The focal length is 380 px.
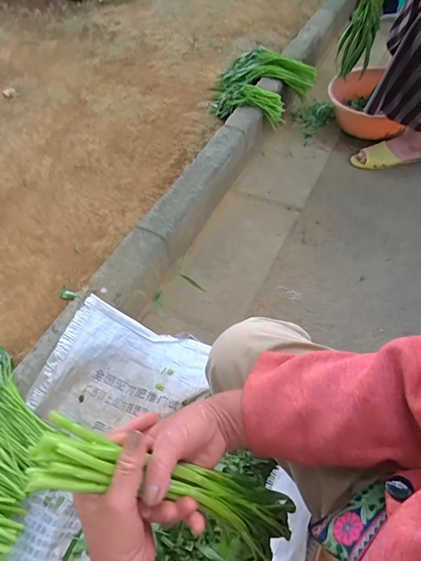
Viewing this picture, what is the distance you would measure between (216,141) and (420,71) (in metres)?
0.578

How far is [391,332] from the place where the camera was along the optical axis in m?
0.948

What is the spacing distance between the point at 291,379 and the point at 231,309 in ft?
2.186

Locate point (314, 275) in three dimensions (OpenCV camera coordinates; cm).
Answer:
(29.8, -1.4, 108.7)

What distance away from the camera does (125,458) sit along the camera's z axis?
0.317 metres

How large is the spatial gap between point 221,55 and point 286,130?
0.514 meters

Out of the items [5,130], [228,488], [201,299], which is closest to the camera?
[228,488]

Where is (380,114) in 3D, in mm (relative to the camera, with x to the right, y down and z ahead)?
(516, -505, 1153)

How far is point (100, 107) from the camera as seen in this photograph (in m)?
1.492

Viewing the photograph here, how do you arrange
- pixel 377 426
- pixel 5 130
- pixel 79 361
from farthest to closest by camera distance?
1. pixel 5 130
2. pixel 79 361
3. pixel 377 426

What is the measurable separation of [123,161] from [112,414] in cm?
84.8

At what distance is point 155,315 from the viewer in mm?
1047

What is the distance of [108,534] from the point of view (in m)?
0.299

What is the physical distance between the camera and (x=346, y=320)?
38.98 inches

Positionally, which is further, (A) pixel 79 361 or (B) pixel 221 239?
(B) pixel 221 239

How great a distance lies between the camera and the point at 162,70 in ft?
5.185

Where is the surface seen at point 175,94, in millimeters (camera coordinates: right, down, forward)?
(-134, -724, 1476)

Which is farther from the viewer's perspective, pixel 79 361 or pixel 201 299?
pixel 201 299

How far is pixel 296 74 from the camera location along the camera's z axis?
130.4cm

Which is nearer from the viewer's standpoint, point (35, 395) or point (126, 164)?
point (35, 395)

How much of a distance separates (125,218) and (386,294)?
2.552 ft

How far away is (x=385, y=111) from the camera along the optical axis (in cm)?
113.6

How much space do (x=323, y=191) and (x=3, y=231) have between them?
101.7cm
